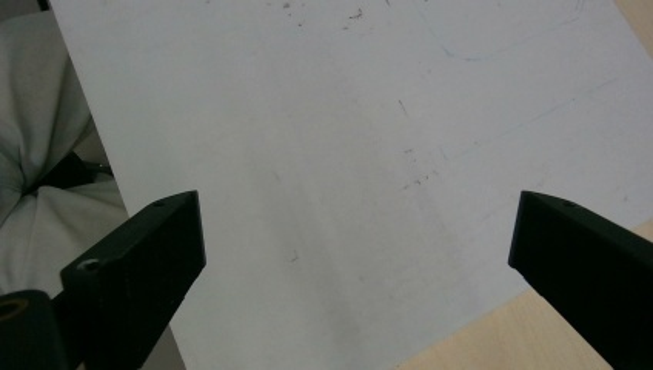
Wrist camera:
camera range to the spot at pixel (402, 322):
253 millimeters
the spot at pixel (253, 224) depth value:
256 millimeters
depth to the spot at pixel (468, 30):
314 millimeters
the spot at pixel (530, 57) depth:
315 millimeters
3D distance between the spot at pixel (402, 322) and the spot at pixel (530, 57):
271 millimeters
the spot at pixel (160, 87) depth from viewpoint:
271 millimeters
